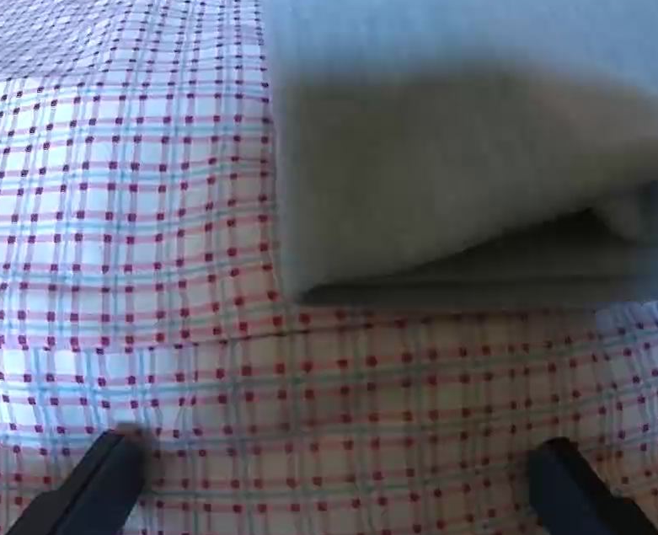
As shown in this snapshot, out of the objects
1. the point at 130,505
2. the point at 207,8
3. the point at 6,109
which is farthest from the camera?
the point at 207,8

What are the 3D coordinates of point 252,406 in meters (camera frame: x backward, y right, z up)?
(-0.114, -0.018, -0.032)

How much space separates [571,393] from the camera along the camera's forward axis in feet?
0.381

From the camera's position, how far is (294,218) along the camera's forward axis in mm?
110

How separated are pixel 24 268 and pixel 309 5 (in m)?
0.102

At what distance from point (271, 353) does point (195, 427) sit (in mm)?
25

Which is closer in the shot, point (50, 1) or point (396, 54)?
point (396, 54)

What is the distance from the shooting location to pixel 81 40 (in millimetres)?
153

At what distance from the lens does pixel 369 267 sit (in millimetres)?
103

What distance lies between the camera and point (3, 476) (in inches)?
4.04

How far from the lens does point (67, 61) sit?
144mm

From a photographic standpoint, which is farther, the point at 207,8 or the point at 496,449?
the point at 207,8

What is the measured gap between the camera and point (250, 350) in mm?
116

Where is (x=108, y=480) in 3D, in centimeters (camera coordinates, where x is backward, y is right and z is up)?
(-9.7, -4.7, -4.5)

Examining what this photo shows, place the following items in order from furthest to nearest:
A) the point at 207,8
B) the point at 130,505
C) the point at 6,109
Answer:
the point at 207,8 → the point at 6,109 → the point at 130,505

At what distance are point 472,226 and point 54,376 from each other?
0.329 feet

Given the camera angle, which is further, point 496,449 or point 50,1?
point 50,1

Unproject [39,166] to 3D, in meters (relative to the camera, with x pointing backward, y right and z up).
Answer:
(-0.120, -0.077, 0.028)

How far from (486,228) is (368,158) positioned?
0.029m

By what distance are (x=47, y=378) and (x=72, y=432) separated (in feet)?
0.048

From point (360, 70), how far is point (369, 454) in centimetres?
9.0

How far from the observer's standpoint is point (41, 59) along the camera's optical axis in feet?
0.479

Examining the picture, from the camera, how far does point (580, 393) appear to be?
0.382ft
